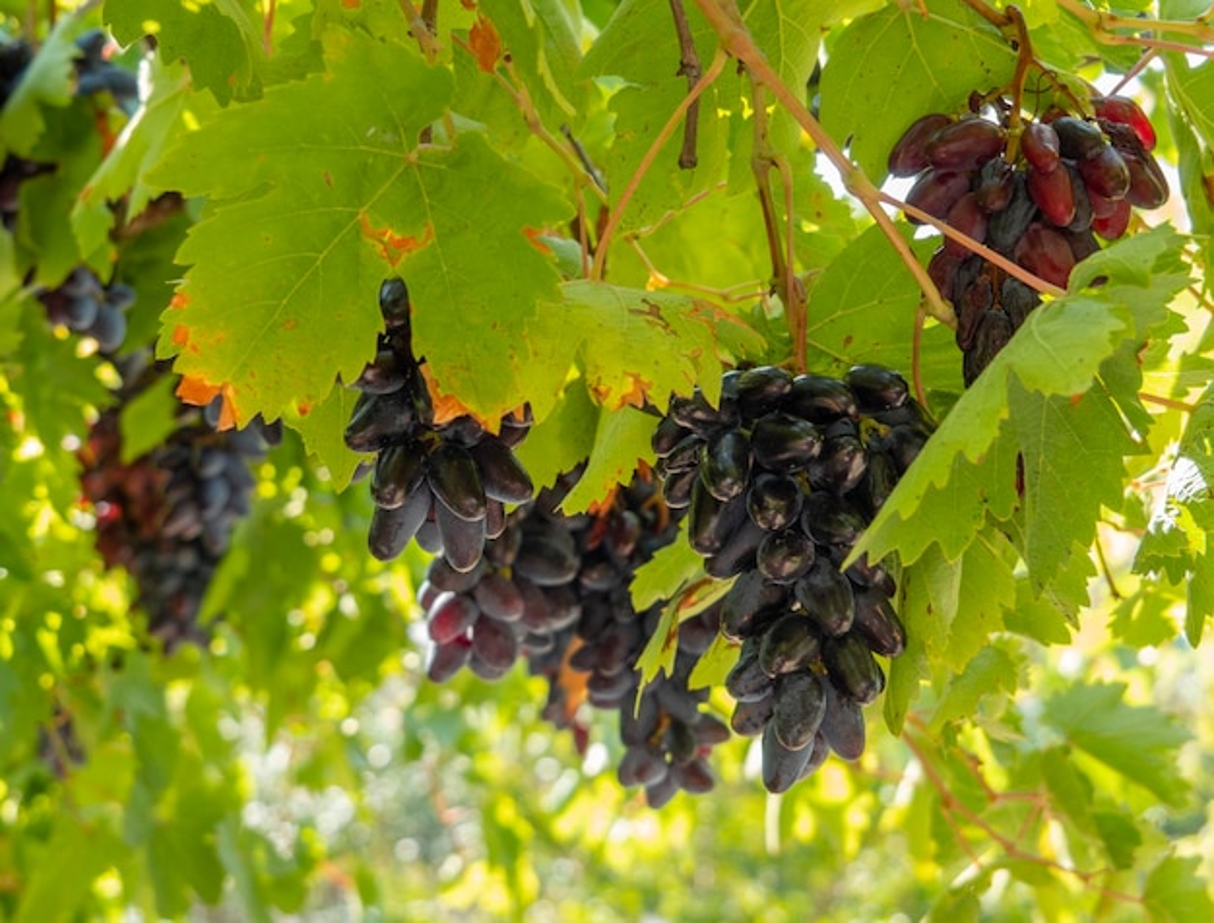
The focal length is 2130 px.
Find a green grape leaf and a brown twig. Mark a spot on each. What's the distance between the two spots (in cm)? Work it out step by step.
Green grape leaf: pixel (351, 241), depth ≈ 74.6 cm
Brown twig: pixel (650, 159), depth ≈ 81.8 cm
Difference across the image ≈ 11.3 cm
Depth difference = 81.8 − 74.6 = 7.2 cm
Total distance = √(difference across the image² + depth difference²) = √(11.3² + 7.2²) = 13.4 cm
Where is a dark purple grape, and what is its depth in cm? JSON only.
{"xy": [827, 598], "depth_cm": 73.0}
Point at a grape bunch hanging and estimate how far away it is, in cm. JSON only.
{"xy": [798, 543], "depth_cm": 73.7}
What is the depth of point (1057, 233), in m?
0.787
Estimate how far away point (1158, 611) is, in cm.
106.6
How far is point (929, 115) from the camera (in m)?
0.863
